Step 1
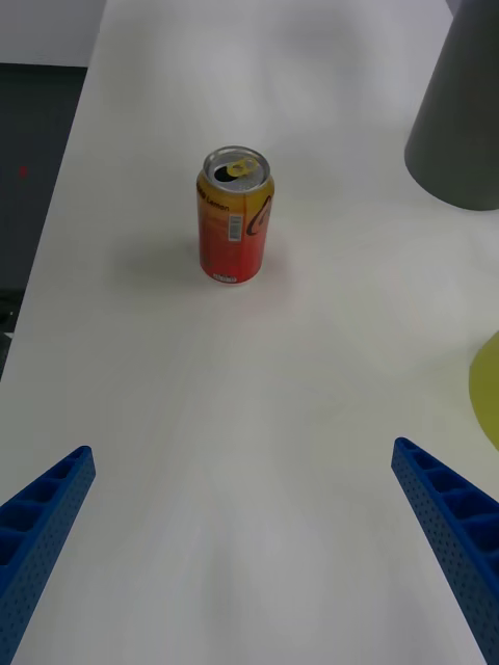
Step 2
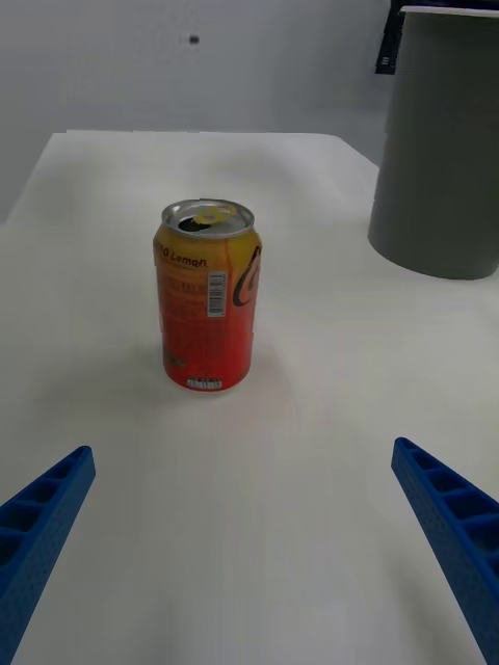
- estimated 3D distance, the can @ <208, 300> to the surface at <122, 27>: 133 centimeters.
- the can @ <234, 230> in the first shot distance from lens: 34 centimeters.
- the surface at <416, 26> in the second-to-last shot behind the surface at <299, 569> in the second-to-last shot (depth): 41 centimeters.
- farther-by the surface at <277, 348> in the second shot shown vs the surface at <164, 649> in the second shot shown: 17 centimeters.
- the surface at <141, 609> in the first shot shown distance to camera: 28 centimeters.
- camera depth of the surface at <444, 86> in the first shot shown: 44 centimeters.
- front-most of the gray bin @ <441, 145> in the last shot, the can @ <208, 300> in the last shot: The can.
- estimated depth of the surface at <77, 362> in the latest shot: 30 centimeters.
